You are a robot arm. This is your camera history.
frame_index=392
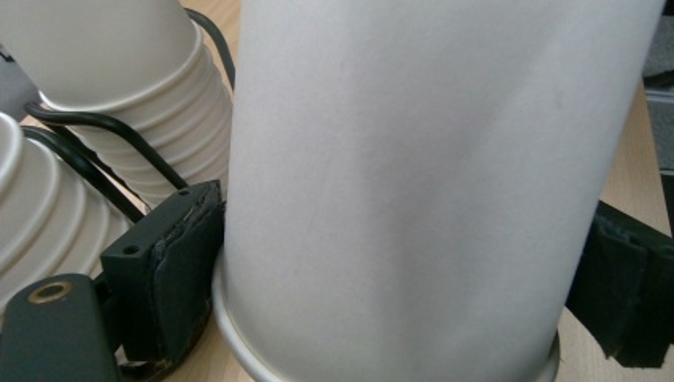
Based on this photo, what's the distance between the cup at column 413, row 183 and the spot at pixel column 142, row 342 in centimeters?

6

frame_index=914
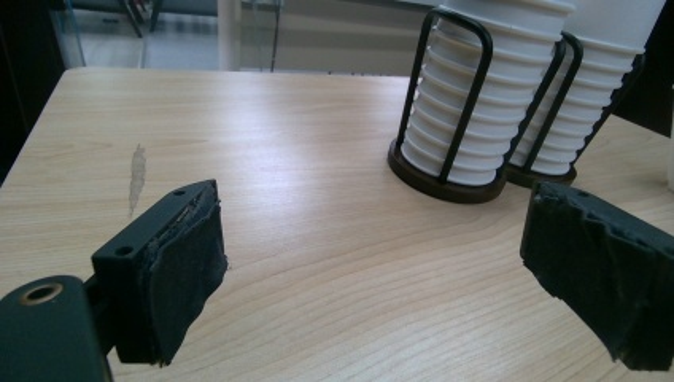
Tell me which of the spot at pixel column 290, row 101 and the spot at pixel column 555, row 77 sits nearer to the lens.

spot at pixel column 555, row 77

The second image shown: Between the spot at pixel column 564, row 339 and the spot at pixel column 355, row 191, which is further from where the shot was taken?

spot at pixel column 355, row 191

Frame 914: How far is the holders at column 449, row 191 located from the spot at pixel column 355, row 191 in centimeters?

8

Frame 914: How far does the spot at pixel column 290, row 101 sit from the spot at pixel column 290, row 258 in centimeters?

25

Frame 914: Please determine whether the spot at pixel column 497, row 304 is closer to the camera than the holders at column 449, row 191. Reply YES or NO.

YES

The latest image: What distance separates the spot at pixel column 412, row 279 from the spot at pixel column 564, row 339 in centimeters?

9

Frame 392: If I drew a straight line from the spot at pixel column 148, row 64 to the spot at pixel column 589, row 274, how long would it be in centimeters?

18

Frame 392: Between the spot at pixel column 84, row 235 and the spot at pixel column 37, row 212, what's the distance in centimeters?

2

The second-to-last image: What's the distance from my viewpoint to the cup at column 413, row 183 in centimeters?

5

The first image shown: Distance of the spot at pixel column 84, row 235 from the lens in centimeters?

15

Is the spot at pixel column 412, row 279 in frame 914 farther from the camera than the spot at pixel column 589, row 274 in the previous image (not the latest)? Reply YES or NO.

YES

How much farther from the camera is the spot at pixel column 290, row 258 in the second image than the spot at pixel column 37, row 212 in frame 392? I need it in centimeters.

8

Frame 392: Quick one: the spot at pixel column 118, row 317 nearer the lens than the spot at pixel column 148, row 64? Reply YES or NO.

YES

